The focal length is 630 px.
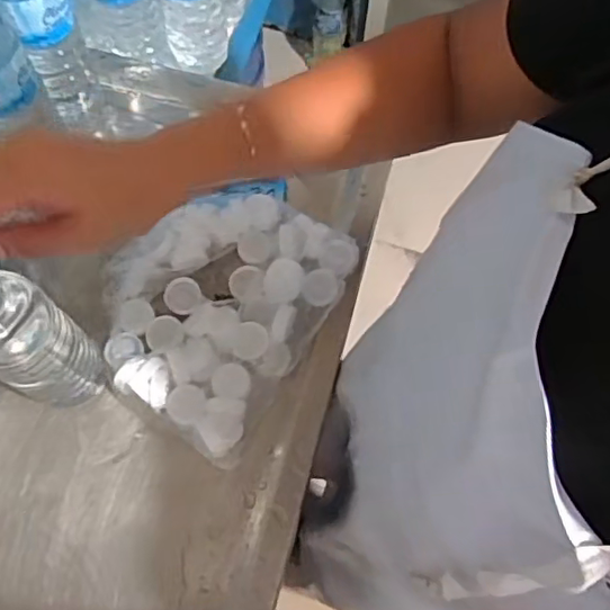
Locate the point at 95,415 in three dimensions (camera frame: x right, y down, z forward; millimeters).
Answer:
(-173, 91, 517)

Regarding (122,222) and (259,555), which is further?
(259,555)

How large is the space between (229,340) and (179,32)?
351 mm

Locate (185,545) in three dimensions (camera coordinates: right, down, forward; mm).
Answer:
(-93, 186, 487)

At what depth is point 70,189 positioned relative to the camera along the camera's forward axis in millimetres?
321

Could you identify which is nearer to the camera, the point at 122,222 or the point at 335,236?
the point at 122,222

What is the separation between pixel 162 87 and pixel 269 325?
279 millimetres

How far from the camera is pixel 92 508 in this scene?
49.4 centimetres

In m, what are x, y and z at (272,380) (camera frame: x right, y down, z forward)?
(-0.027, 0.063, 0.522)

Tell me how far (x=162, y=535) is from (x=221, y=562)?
51 mm

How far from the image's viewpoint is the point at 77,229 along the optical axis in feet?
1.079

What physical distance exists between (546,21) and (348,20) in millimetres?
1432

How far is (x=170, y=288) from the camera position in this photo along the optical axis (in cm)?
54.6

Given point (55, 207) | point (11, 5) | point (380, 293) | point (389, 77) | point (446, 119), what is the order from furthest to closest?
point (380, 293), point (11, 5), point (446, 119), point (389, 77), point (55, 207)

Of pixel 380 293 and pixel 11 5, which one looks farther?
pixel 380 293

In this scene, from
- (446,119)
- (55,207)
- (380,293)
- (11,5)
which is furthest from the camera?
(380,293)

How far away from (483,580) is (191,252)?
1.184 feet

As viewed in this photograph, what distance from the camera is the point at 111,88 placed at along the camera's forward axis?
2.058ft

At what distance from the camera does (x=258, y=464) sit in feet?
1.661

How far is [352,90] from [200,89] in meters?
0.279

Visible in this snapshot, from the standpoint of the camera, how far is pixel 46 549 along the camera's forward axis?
48.7cm

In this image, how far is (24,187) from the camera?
1.020 ft

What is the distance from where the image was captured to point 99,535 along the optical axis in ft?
1.605
